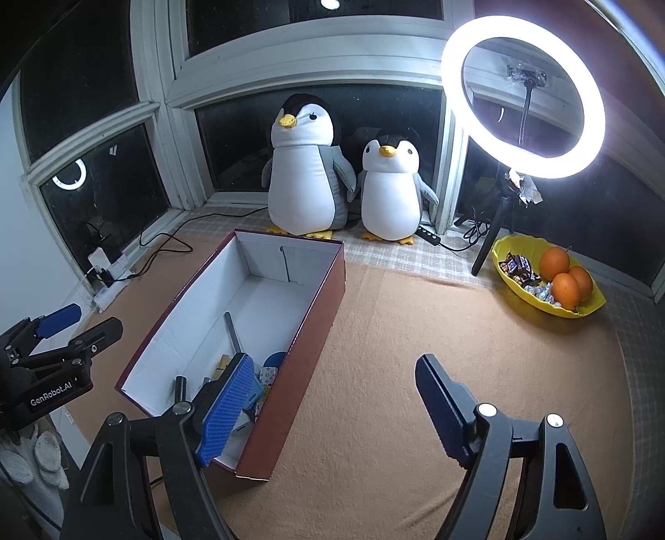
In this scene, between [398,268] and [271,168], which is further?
[271,168]

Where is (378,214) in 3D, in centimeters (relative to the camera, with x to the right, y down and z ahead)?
(8.6, -14.1, 46.8)

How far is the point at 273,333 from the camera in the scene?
0.373 metres

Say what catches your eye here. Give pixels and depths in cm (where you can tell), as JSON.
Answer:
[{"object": "ring light", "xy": [524, 96]}, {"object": "fruit bowl", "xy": [545, 303], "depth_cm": 31.6}]

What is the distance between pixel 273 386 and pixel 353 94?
53.6 centimetres

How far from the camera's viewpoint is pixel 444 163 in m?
0.434

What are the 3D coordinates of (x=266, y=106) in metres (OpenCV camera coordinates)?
(-0.159, -0.433, 0.484)

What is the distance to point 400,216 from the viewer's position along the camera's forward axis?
0.459 m

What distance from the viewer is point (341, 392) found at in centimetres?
30.7

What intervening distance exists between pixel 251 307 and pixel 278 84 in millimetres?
459

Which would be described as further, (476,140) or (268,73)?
(268,73)

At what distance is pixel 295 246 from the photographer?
1.255 feet

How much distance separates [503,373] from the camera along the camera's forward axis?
0.299 meters

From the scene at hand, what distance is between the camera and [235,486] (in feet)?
0.721

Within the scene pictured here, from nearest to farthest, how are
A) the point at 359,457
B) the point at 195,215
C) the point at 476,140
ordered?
the point at 359,457
the point at 476,140
the point at 195,215

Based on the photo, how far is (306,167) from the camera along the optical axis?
44.0cm

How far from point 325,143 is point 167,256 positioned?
0.454 m

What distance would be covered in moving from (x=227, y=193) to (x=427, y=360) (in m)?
0.771
